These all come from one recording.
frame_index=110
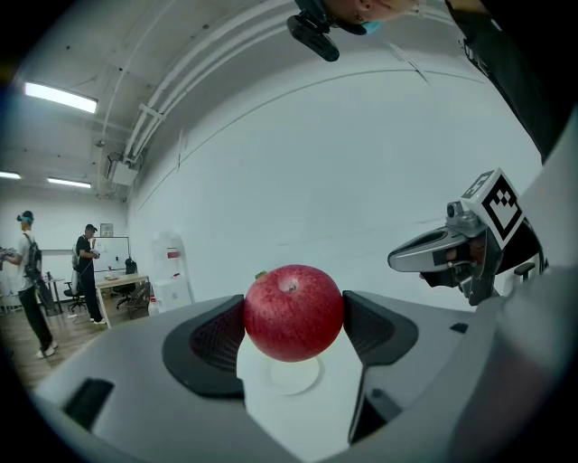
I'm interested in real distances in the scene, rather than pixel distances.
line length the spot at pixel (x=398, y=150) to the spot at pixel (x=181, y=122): 258.5 centimeters
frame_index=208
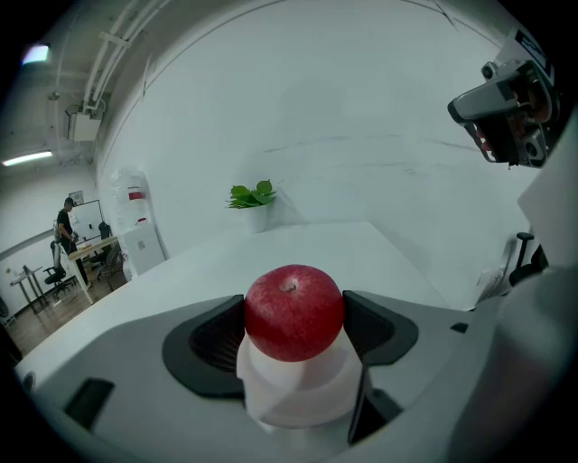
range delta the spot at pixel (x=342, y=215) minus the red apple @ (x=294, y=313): 42.1 centimeters
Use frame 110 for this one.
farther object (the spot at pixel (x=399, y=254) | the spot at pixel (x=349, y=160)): the spot at pixel (x=349, y=160)
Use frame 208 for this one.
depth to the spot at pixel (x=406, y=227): 44.5 centimeters
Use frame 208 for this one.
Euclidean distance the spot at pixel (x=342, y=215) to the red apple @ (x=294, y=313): 47.9 centimeters
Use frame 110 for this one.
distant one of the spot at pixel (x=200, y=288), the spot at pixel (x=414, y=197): the spot at pixel (x=200, y=288)
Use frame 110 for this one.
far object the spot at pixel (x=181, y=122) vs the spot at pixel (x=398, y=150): the spot at pixel (x=181, y=122)
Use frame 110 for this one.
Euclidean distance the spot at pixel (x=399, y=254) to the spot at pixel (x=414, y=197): 61.6 centimeters
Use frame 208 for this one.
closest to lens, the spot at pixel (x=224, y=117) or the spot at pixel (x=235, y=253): the spot at pixel (x=235, y=253)
